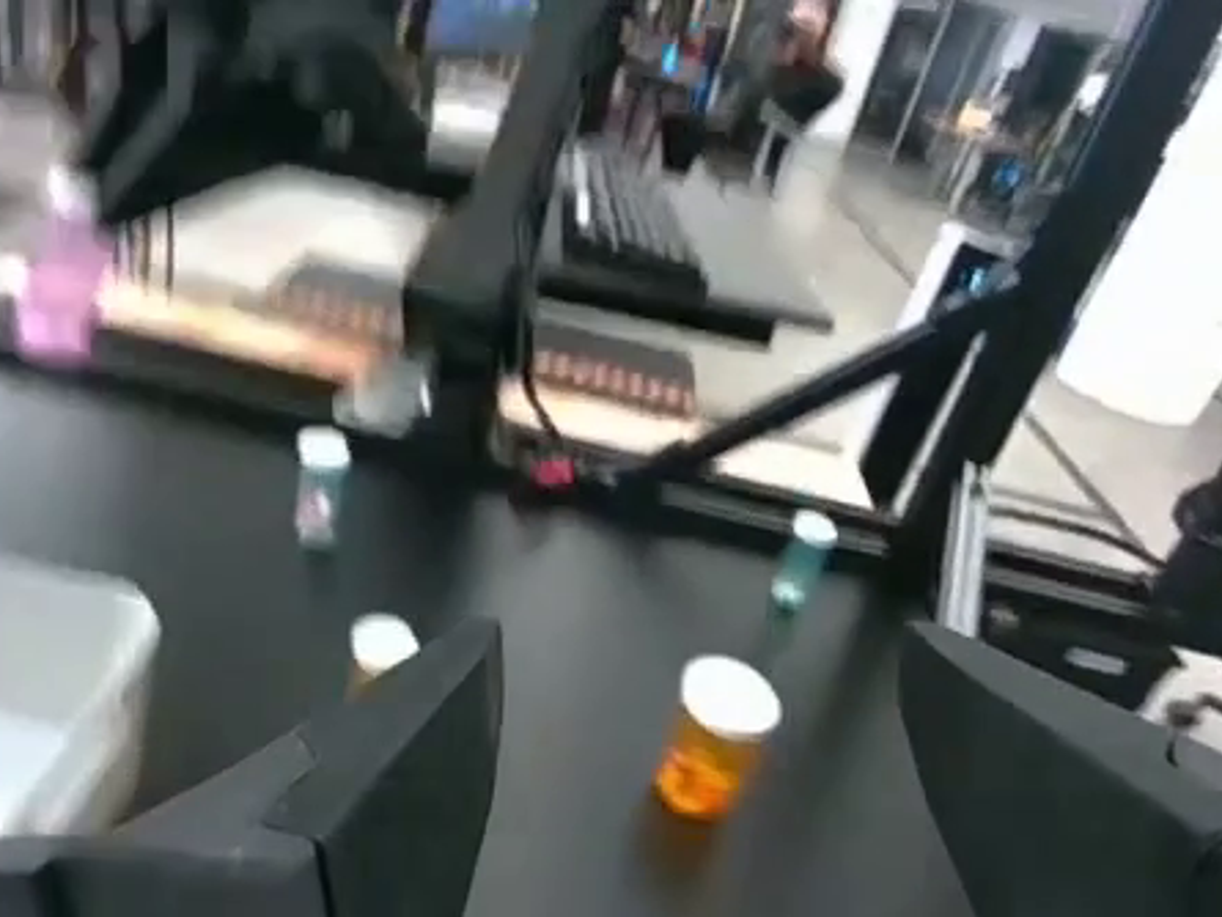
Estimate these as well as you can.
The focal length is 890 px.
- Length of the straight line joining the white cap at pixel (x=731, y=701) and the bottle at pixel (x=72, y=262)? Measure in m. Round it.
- about 0.32 metres
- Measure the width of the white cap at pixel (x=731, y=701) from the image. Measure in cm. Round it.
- about 5 centimetres
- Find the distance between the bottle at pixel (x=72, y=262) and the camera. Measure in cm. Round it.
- about 32 centimetres
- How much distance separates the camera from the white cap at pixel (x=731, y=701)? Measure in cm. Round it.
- about 41 centimetres
